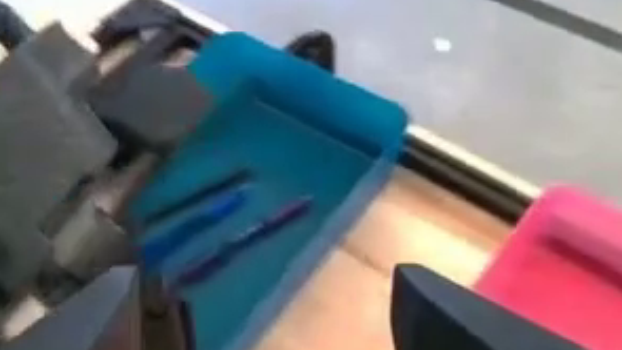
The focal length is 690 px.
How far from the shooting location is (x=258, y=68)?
1.981ft

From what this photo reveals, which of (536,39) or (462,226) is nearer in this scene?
(462,226)

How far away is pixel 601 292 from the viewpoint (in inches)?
20.31

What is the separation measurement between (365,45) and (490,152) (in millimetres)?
497

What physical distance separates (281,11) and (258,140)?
1.604m

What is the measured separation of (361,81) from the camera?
193.7 cm

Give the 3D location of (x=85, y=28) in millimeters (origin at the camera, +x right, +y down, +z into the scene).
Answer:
(-230, -150, 670)

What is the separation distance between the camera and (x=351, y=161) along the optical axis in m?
0.588

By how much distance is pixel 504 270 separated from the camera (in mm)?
497

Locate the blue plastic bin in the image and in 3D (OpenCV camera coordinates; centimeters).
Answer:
(334, 110), at (1.7, -5.4, 58.3)

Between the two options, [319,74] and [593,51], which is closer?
[319,74]

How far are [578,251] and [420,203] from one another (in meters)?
0.116

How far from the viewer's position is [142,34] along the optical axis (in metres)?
0.661

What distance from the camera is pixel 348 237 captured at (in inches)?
21.37

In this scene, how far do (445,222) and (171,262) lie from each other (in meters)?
0.215

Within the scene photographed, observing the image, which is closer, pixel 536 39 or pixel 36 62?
pixel 36 62

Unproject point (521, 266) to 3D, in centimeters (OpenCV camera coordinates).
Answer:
(15.0, 6.7, 52.5)

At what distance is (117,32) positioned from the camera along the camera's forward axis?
0.662m
